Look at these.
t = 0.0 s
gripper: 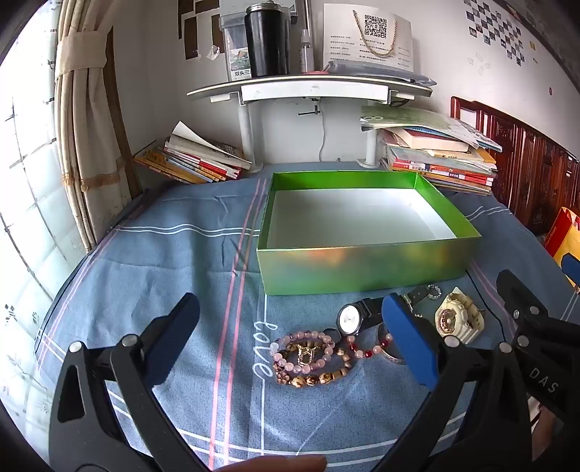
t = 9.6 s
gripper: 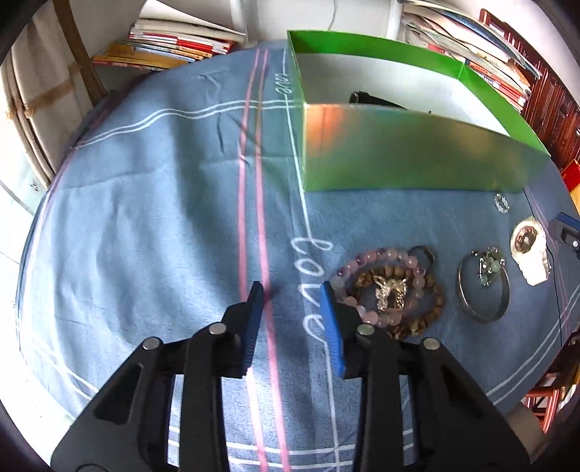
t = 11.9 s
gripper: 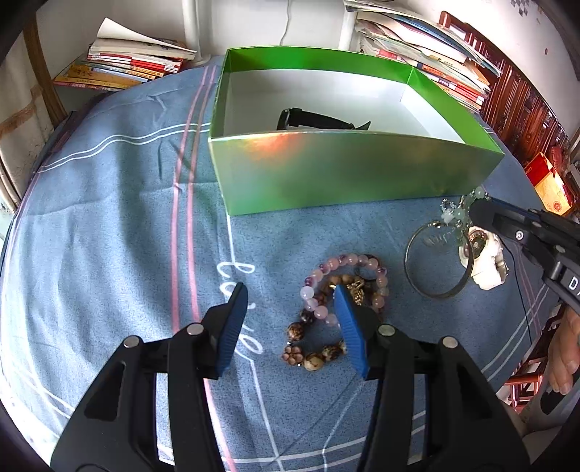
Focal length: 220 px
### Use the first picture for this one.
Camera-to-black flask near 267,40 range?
28.5 cm

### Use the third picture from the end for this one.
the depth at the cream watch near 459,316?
16.3 cm

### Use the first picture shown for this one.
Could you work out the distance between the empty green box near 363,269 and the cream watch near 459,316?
12.0 cm

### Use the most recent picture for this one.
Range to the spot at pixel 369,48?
35.5 cm

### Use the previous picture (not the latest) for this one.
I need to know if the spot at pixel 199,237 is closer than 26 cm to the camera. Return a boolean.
True

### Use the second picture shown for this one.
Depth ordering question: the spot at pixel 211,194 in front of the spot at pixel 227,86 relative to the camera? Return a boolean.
True

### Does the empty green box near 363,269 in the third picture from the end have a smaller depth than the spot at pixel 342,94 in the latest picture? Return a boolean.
True

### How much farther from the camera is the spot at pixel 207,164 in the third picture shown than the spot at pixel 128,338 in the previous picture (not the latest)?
8.1 cm

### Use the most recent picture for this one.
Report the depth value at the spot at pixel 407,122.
26.1 cm

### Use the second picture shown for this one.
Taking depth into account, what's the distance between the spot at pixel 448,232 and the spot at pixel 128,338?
25.3 cm

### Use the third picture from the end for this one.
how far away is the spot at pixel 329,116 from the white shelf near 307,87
31.6 cm

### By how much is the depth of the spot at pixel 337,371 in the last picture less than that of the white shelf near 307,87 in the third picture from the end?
18.4 cm

